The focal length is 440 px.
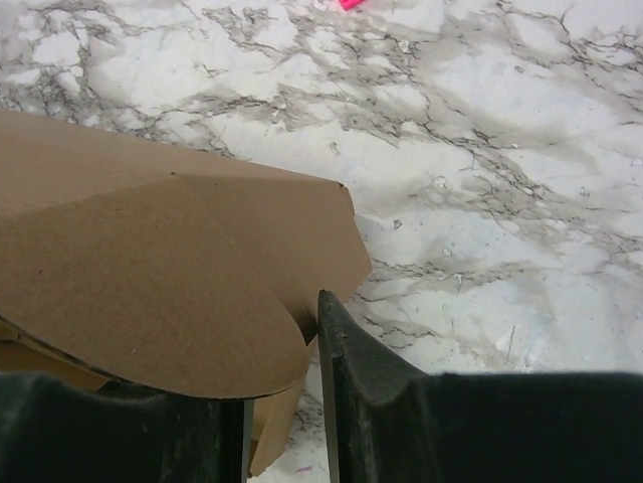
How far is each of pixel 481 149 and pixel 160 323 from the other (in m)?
0.302

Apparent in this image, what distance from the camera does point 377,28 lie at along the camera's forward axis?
367 mm

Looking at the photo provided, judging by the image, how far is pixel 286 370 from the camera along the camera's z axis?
0.108 metres

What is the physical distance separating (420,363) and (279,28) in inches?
11.92

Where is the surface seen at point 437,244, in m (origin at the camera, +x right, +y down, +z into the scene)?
(0.084, 0.002, 0.319)

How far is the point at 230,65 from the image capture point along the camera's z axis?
0.384 m

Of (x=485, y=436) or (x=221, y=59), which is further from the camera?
(x=221, y=59)

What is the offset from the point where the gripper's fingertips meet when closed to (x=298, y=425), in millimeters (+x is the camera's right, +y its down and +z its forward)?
(-5, 110, 159)

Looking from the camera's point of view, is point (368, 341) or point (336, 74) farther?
point (336, 74)

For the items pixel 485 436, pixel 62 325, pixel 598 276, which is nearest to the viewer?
pixel 485 436

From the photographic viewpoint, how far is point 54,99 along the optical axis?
0.411m

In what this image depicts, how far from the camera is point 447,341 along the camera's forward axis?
11.94 inches

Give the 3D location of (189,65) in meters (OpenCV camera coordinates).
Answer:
(-0.121, -0.160, 0.392)

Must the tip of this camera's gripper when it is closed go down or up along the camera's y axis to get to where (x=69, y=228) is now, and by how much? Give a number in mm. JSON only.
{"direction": "up", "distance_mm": 22}

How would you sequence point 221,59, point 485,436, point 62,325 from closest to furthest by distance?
point 485,436 < point 62,325 < point 221,59

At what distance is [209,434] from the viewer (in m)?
0.073

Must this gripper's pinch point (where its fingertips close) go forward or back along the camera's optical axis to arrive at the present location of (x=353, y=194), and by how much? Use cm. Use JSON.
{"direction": "forward", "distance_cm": 18.9}

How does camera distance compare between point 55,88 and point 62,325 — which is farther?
point 55,88

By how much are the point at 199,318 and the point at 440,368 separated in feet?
0.811

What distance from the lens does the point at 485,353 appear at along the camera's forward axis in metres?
0.297

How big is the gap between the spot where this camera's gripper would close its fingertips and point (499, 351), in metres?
0.205

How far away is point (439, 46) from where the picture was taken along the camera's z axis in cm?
35.4

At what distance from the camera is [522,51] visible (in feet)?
1.118

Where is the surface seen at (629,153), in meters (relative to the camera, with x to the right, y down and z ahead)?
(0.214, -0.061, 0.311)

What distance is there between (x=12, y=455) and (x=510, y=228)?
32.4cm

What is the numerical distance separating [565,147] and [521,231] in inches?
2.77

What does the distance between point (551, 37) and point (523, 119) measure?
0.233ft
